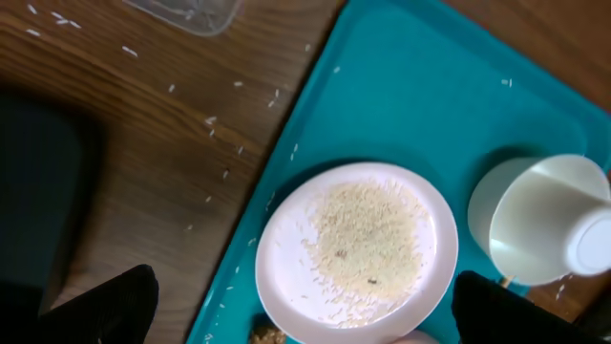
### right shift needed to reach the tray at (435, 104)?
yep

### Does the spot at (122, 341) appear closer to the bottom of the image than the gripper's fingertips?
Yep.

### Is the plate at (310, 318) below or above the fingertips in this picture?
The plate at (310, 318) appears below the fingertips in the picture.

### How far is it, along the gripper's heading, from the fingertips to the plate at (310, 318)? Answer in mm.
Only counting the approach direction, the plate at (310, 318) is forward of the fingertip plane by 135 mm.

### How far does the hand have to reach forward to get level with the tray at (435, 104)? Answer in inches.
Projected onto the approach axis, the distance from the fingertips to the tray at (435, 104) comes to 7.9 in.

